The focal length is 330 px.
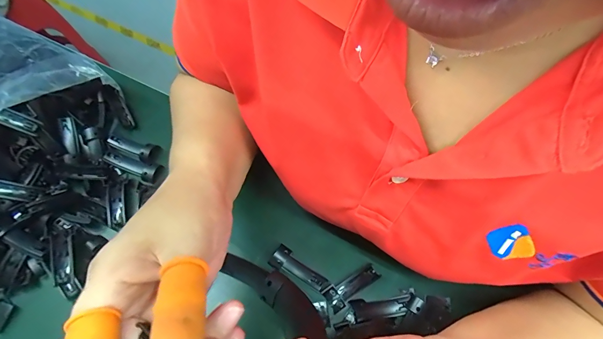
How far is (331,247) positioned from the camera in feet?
1.173

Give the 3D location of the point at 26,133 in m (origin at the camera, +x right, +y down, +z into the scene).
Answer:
(-0.295, -0.038, 0.353)

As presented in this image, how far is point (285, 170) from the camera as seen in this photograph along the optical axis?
0.283m

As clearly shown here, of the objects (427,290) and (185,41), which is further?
(427,290)

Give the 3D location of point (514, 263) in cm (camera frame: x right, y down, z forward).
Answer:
(14.0, 6.2, 21.5)

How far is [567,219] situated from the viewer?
0.181 meters

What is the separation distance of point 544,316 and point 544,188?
4.64 inches

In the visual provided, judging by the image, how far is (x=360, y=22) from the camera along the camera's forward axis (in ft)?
0.572

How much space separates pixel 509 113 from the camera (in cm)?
17.9

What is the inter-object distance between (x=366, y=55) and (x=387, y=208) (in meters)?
0.115

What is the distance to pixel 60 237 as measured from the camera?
336mm

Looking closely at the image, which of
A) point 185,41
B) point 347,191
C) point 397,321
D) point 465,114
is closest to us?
point 465,114

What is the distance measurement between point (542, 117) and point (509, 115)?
16 millimetres

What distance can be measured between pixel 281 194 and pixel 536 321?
25.1cm

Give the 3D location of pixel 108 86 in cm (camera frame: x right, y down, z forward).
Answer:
(-24.8, -10.7, 42.3)

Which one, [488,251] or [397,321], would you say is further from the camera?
[397,321]

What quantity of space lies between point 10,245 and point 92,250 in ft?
0.233

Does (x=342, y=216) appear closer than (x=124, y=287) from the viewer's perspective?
No

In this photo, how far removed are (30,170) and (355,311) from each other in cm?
37.7

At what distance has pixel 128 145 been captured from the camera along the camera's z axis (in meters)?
0.408

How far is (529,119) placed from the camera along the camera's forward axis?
0.558 ft

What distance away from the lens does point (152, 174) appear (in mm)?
386

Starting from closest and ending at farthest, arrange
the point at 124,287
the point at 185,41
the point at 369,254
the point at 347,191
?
the point at 124,287 → the point at 347,191 → the point at 185,41 → the point at 369,254
